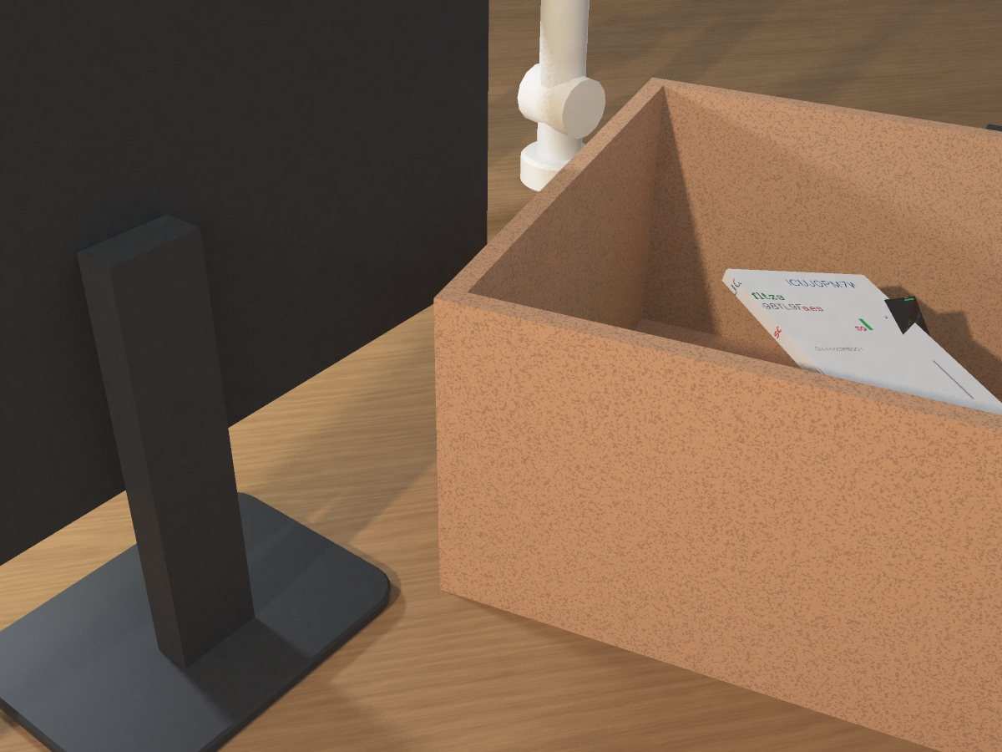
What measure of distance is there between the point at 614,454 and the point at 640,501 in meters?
0.03

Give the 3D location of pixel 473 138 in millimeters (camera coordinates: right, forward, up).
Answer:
(-18, 799, 160)

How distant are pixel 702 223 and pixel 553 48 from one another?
0.33 meters

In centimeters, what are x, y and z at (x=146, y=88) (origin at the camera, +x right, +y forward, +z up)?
(-17.1, 57.2, 13.9)

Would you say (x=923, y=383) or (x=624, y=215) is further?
(x=624, y=215)

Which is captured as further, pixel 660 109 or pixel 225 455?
pixel 660 109

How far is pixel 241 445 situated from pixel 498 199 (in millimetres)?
489

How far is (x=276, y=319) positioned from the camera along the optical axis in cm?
70.4

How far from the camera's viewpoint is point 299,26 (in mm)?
637

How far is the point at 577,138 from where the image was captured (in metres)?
1.26

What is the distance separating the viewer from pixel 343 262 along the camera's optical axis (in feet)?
2.41

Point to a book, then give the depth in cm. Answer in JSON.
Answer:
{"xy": [853, 335], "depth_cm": 78.2}

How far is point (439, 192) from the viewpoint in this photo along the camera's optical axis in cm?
78.9

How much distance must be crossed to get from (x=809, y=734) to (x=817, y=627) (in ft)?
0.22

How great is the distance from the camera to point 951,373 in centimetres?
77.0

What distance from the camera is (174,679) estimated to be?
699 millimetres

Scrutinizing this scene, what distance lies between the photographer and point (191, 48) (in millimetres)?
585

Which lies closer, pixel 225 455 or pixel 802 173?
pixel 225 455
